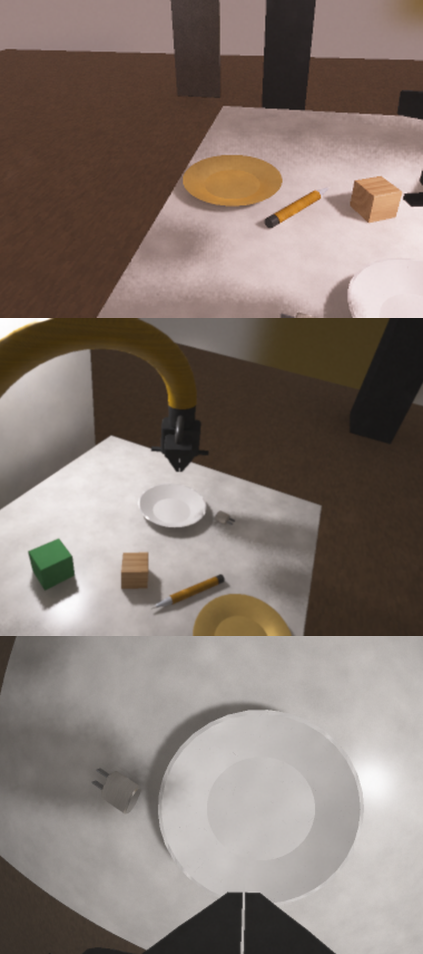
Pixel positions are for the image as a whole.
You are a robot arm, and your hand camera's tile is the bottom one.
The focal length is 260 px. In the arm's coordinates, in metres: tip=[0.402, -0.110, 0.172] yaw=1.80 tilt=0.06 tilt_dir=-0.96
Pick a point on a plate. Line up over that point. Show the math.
Plate: at (260, 805)
Where the gripper would land: (253, 816)
Gap right in the image ≈ 0.006 m
Gap up in the image ≈ 0.009 m
Image right, in the arm's axes = (cos(yaw), sin(yaw)) = (cos(1.80), sin(1.80)) = (-0.227, 0.974)
Image up, in the arm's axes = (-sin(yaw), cos(yaw)) = (-0.974, -0.227)
Move = gap right × image right + gap up × image up = 0.006 × (-0.227, 0.974) + 0.009 × (-0.974, -0.227) = (-0.010, 0.004) m
Target = tip + move = (0.402, -0.110) + (-0.010, 0.004) = (0.392, -0.106) m
Length of the move = √((-0.010)² + 0.004²) = 0.011 m
Lined up before the move (within 0.02 m)? 0.011 < 0.02, so yes
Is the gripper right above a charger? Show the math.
Charger: at (118, 790)
Where the gripper would land: (253, 816)
Gap right in the image ≈ -0.109 m
Gap up in the image ≈ 0.021 m
Image right, in the arm's axes = (cos(yaw), sin(yaw)) = (cos(1.80), sin(1.80)) = (-0.227, 0.974)
Image up, in the arm's axes = (-sin(yaw), cos(yaw)) = (-0.974, -0.227)
Move = gap right × image right + gap up × image up = -0.109 × (-0.227, 0.974) + 0.021 × (-0.974, -0.227) = (0.004, -0.111) m
Target = tip + move = (0.402, -0.110) + (0.004, -0.111) = (0.406, -0.221) m
Length of the move = √(0.004² + (-0.111)²) = 0.111 m
Lined up (within 0.02 m)? 0.111 ≥ 0.02, so no
